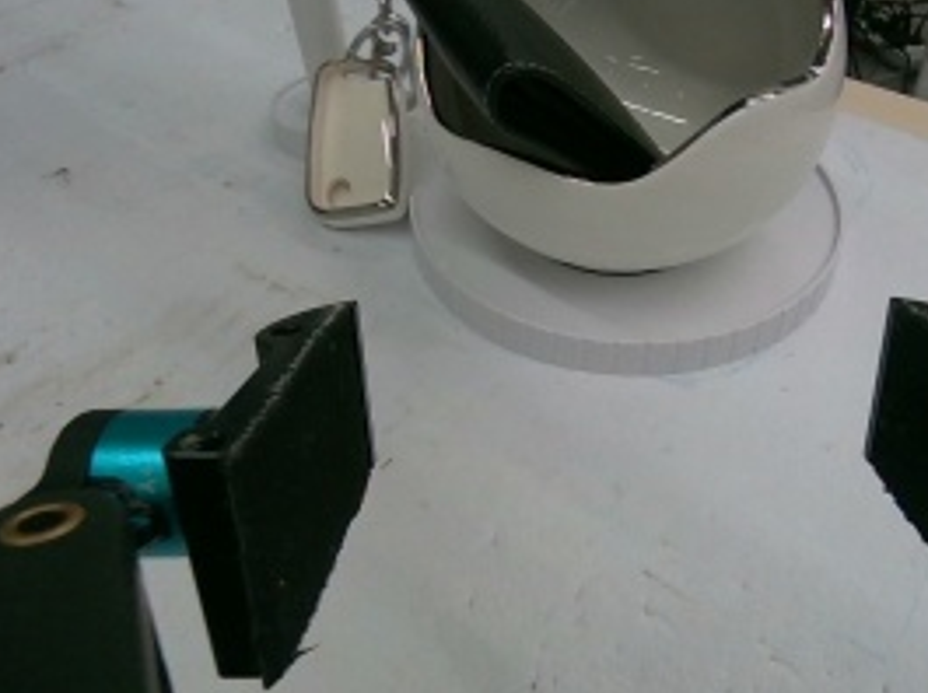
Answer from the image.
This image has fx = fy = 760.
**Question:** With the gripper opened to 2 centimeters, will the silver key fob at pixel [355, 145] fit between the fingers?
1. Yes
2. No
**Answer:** 2

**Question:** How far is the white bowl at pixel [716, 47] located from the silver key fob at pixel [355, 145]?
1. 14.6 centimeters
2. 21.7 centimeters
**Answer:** 1

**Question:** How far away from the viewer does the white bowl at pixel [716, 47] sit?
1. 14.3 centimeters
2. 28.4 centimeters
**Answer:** 2

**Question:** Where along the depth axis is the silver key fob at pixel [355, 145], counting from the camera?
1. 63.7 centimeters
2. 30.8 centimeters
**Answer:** 2

